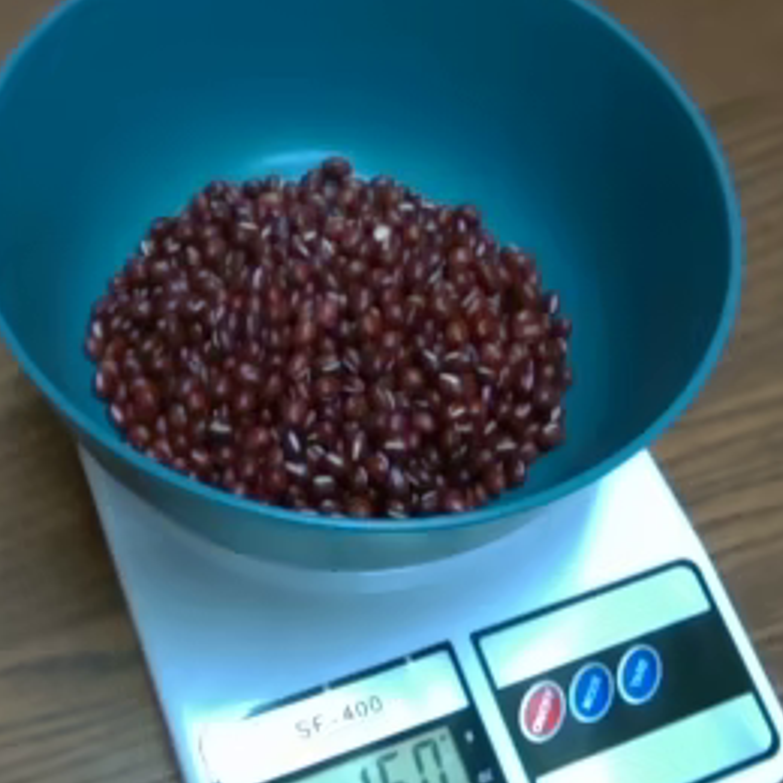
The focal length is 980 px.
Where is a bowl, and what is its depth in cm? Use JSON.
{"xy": [471, 82], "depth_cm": 26.4}
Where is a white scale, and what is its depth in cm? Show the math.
Position in the image: (465, 718)
Edge pixels: (170, 728), (706, 557)
Size in pixels = √((706 - 170)² + (728 - 557)²) = 563 px
Real size ≈ 15.1 cm
Distance = focal length · real size / size in pixels = 980 · 15.1 / 563 = 26.3 cm
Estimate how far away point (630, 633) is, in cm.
25.8
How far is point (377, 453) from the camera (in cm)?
23.3
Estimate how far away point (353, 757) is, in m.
0.240
